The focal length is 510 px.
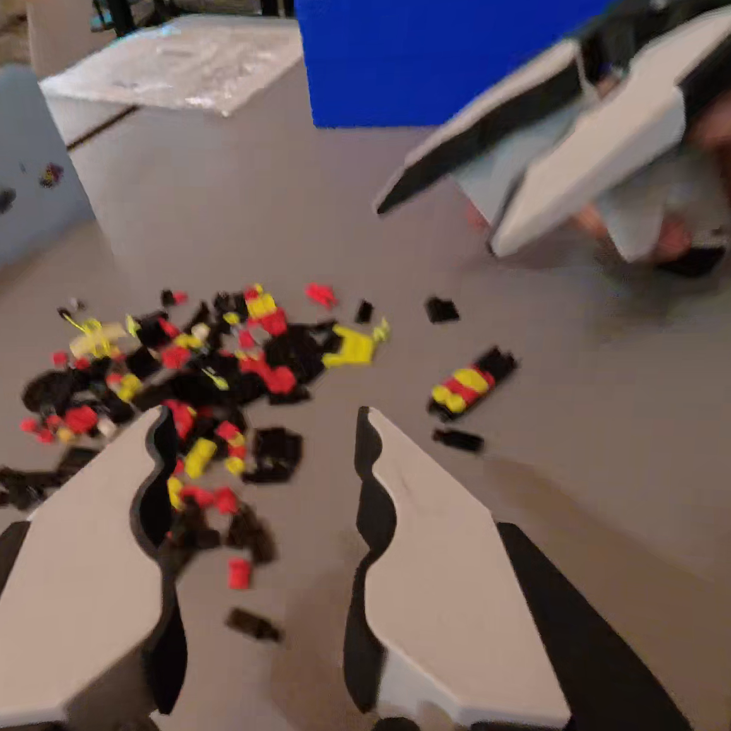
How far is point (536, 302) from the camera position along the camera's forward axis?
32.5cm

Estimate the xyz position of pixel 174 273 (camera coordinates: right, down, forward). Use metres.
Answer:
(-0.135, -0.062, 0.354)

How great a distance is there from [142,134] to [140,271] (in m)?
0.237

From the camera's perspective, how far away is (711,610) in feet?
0.642

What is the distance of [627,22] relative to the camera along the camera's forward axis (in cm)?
24.8

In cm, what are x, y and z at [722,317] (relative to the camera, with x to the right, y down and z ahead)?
(18.0, -1.9, 31.1)

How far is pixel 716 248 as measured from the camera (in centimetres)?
33.0

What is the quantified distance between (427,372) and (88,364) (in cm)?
19.3

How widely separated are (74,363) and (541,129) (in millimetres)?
267

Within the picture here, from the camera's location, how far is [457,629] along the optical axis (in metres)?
0.070

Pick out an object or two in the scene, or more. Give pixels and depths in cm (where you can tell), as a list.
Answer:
- clear plastic bag (173, 71)
- blue bin (488, 11): 43.0 cm

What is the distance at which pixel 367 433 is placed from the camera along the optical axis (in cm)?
12.6

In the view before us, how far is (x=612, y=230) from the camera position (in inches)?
8.54

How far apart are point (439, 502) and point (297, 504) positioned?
138 mm

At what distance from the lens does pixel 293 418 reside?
0.260 metres
